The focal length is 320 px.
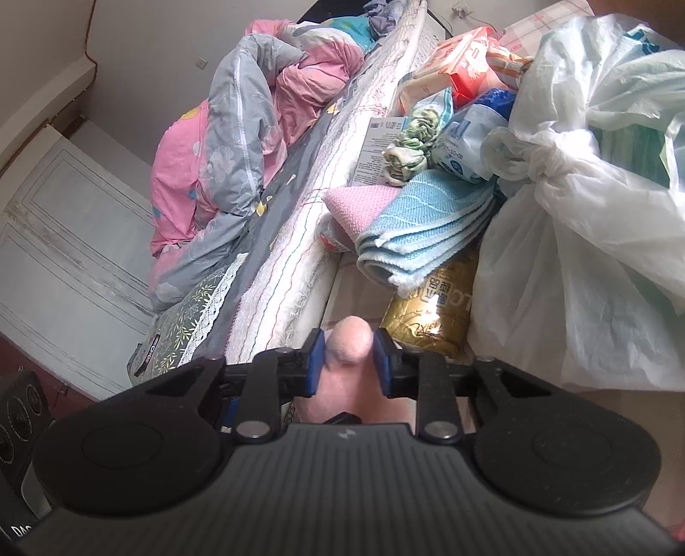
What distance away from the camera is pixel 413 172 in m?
0.286

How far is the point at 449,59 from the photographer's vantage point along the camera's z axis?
1.181ft

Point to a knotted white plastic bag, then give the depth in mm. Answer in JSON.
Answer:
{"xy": [578, 240], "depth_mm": 97}

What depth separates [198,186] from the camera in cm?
105.0

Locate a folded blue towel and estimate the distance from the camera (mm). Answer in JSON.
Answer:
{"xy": [424, 240], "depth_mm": 177}

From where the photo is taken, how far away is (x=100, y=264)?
205.5cm

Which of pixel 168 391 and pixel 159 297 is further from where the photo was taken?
pixel 159 297

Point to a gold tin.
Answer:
[428,317]

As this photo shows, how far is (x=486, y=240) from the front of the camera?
6.07 inches

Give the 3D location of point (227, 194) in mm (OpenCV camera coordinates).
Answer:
(-350, -198, 881)

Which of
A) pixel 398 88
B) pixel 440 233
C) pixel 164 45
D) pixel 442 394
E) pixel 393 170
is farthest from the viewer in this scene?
pixel 164 45

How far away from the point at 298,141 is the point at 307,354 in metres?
1.079

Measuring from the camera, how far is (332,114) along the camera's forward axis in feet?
2.477

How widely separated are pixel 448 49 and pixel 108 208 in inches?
113.39

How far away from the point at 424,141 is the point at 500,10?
1.756 meters

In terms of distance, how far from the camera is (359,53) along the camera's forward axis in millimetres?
936

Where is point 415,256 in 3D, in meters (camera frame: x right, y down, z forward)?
(0.037, -0.003, 0.174)

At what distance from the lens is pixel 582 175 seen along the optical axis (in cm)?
9.1

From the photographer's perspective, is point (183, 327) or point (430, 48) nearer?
point (183, 327)

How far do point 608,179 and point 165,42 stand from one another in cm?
291.6
